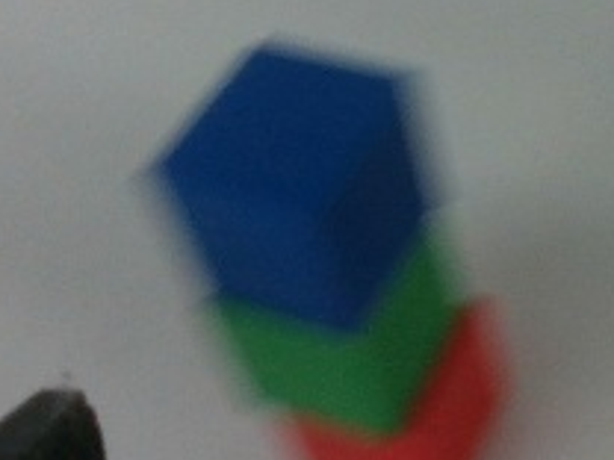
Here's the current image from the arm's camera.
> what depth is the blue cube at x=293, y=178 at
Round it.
Approximately 33 centimetres.
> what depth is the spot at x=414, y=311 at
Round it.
Approximately 38 centimetres.
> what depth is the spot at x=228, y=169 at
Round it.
Approximately 33 centimetres.
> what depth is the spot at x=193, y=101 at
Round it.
Approximately 58 centimetres.
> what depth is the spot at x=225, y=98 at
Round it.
Approximately 35 centimetres.
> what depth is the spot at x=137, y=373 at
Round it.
Approximately 50 centimetres.
